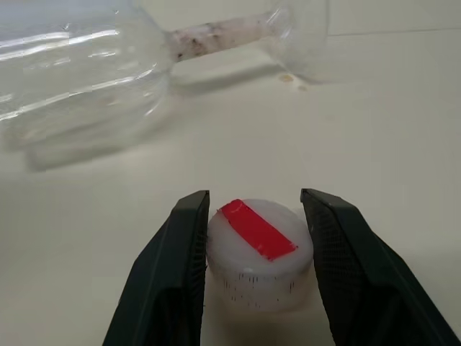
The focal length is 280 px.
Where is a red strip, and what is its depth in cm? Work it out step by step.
Position in the image: (255, 230)
Endpoints: (225, 204), (284, 255)
Apparent span = sqrt((284 - 225)^2 + (255 - 204)^2) = 78 px
Actual span: about 2.5 cm
Depth = focal length * actual span / apparent span = 280 * 2.5 / 78 = 9.0 cm
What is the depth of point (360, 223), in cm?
7.0
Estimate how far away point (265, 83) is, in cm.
18.7
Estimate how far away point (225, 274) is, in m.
0.08
